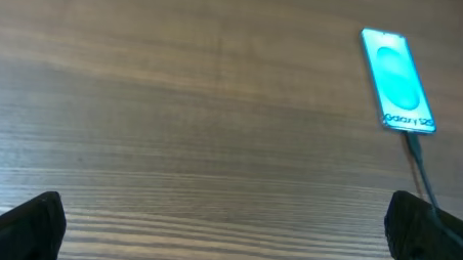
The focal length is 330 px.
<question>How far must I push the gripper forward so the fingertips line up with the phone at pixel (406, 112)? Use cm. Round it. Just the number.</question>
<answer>26</answer>
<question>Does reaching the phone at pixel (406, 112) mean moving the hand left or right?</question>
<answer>right</answer>
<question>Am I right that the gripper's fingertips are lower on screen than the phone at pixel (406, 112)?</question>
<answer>yes</answer>
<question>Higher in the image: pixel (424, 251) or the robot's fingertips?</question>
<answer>the robot's fingertips</answer>
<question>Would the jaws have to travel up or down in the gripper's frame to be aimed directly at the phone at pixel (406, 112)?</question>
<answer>down</answer>
